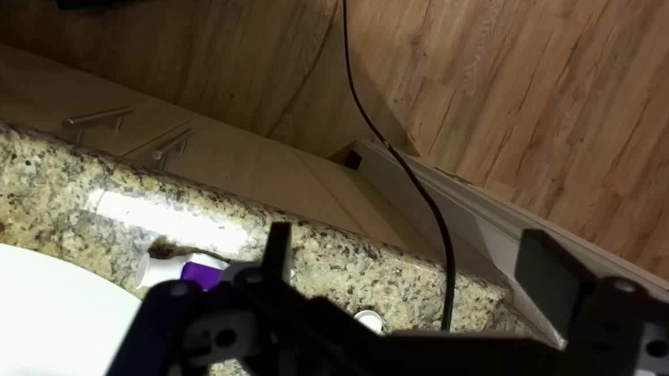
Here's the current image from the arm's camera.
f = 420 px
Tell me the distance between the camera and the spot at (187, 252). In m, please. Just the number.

0.37

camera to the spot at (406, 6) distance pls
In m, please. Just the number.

1.27

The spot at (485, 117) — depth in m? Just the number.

1.40

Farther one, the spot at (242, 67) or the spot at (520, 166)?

spot at (520, 166)

